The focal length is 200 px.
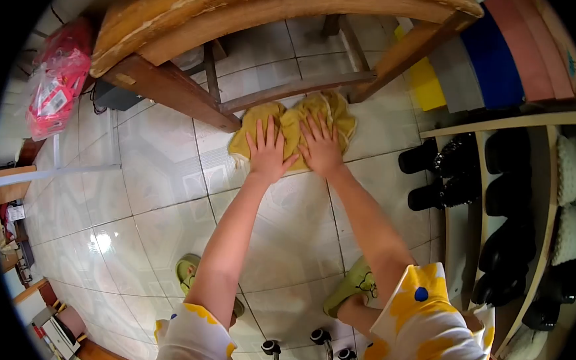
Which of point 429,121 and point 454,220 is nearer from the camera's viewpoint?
point 454,220

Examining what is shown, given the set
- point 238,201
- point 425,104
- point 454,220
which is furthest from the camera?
point 425,104

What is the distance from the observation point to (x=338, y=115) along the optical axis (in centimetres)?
47.2

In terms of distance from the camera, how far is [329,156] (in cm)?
45.7

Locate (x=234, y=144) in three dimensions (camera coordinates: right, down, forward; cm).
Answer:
(-12.9, -8.5, 47.3)

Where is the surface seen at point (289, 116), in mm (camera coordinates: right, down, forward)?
(2, -138, 431)

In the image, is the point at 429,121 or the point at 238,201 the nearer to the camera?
the point at 238,201

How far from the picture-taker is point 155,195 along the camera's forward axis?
50.0 centimetres

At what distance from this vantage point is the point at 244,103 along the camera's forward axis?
1.021 feet

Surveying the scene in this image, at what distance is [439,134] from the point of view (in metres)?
0.395

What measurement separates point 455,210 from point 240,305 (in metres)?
0.666

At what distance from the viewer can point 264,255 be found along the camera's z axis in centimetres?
51.2

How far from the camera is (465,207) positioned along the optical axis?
1.264 feet

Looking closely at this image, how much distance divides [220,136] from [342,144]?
11.92 inches

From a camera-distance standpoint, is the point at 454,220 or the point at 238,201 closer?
the point at 238,201

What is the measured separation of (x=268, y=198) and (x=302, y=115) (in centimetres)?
21.7

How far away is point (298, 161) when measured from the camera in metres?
0.477

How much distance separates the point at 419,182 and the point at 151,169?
76.8cm

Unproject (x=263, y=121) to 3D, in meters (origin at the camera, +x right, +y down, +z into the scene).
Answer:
(-0.060, -0.140, 0.473)

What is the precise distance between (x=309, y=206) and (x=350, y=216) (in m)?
0.165

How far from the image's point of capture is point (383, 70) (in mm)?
273

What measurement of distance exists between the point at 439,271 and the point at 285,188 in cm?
38.3

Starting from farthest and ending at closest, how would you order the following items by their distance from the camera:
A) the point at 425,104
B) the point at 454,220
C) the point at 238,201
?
the point at 425,104, the point at 454,220, the point at 238,201
